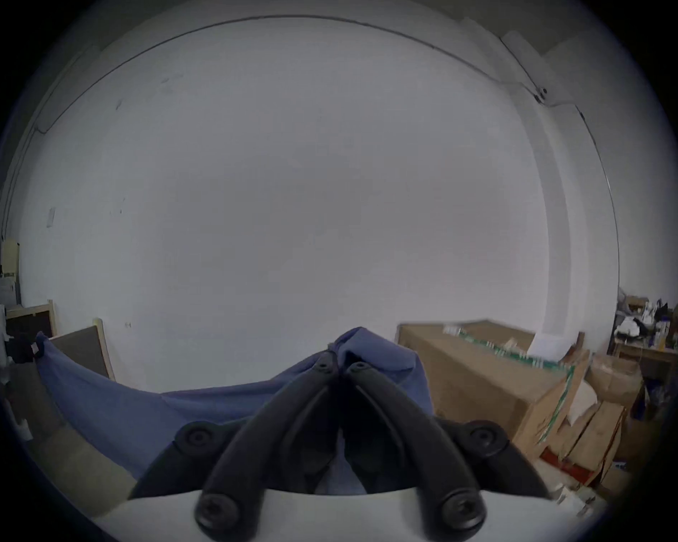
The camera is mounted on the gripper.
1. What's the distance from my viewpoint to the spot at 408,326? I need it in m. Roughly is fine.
0.80 m.
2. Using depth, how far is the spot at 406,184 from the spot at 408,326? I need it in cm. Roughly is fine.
61 cm.
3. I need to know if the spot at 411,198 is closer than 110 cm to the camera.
Yes.
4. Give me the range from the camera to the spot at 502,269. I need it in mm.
892 mm.
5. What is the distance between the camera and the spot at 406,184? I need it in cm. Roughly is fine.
80 cm.
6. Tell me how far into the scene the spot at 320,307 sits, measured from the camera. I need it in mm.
754 mm.
